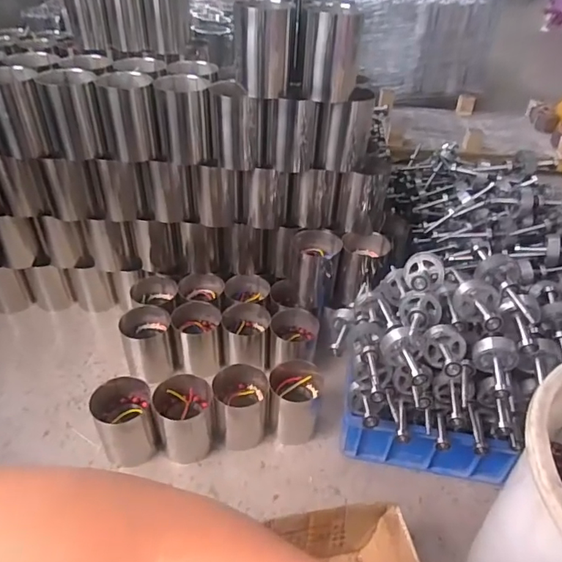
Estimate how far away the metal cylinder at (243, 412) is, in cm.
106.7
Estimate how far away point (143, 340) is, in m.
1.129
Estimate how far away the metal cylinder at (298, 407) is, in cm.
107.8
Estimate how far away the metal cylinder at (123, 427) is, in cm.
102.1
